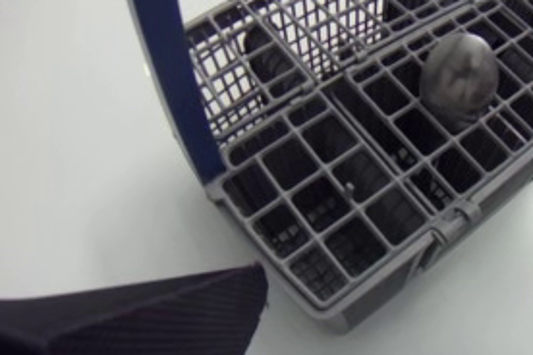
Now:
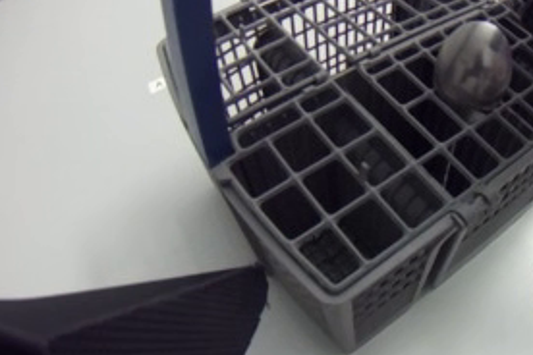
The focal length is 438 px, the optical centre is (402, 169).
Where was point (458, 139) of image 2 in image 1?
[443, 151]
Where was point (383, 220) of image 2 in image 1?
[368, 237]
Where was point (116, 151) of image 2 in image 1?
[115, 138]
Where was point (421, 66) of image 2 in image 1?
[409, 70]
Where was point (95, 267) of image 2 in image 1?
[101, 255]
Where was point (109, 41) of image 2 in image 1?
[102, 22]
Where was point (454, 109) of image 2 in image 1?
[440, 118]
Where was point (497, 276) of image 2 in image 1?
[486, 259]
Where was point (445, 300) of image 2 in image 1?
[435, 282]
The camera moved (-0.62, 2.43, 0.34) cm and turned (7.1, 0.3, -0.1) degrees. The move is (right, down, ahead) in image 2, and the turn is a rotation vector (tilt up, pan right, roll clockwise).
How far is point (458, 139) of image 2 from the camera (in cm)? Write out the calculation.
Same point in image 1: (443, 151)
Lens distortion: small
Corrected for the turn = (443, 151) rotated by (-7.1, -0.3, 0.1) degrees = (441, 205)
Shift in y = 205 - 139 = 66 px
Pixels from centre = 205 - 169 = 36 px
Depth = (focal length * move down - pixels from centre * move ahead) / shift = (438 * 2.43 - 36 * 0.34) / 66 = (1064.34 - 12.24) / 66 = 1052.1 / 66 = 15.9 cm
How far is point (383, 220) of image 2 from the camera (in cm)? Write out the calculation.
Same point in image 1: (368, 237)
Lens distortion: small
Corrected for the turn = (368, 237) rotated by (-7.1, -0.3, 0.1) degrees = (365, 294)
Shift in y = 294 - 220 = 74 px
Pixels from centre = 294 - 169 = 125 px
Depth = (focal length * move down - pixels from centre * move ahead) / shift = (438 * 2.43 - 125 * 0.34) / 74 = (1064.34 - 42.5) / 74 = 1021.84 / 74 = 13.8 cm
